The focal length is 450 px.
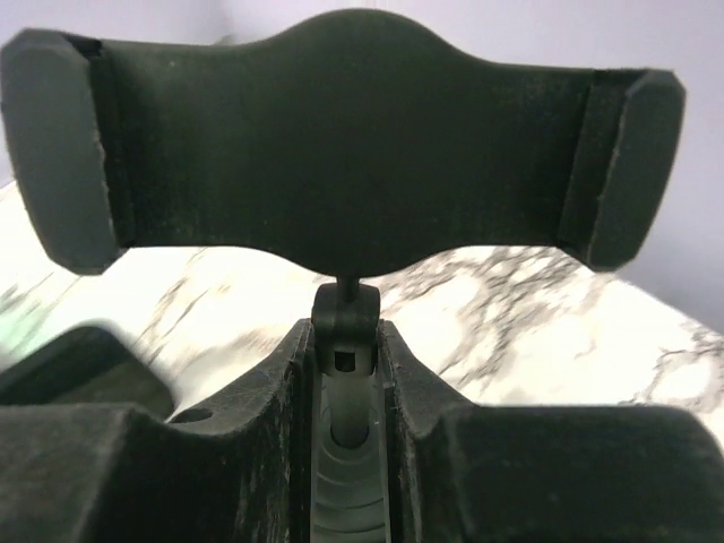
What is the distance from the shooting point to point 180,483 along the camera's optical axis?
48 millimetres

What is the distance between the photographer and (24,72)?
6.1 cm

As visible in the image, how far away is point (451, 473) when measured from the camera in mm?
37

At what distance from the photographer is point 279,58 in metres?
0.069

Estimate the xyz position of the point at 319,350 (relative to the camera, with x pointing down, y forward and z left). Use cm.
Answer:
(2.1, 12.6, 1.3)

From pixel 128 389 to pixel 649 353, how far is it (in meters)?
0.329

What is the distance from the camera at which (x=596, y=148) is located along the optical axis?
74 mm

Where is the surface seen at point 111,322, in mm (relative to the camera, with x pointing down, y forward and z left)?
(36, 330, 191)

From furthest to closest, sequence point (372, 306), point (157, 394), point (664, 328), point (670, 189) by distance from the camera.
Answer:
point (664, 328), point (670, 189), point (157, 394), point (372, 306)

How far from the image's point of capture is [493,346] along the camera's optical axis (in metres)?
0.312

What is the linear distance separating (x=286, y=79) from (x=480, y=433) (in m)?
0.060

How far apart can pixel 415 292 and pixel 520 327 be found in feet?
0.262

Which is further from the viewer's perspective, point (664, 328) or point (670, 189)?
point (664, 328)

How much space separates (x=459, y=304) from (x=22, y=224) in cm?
37.7

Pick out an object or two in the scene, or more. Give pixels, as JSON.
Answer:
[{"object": "empty phone stand", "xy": [338, 146]}]

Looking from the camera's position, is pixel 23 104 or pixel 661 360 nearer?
pixel 23 104

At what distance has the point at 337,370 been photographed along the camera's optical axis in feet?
0.425

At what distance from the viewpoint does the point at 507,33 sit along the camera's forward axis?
11.47 inches
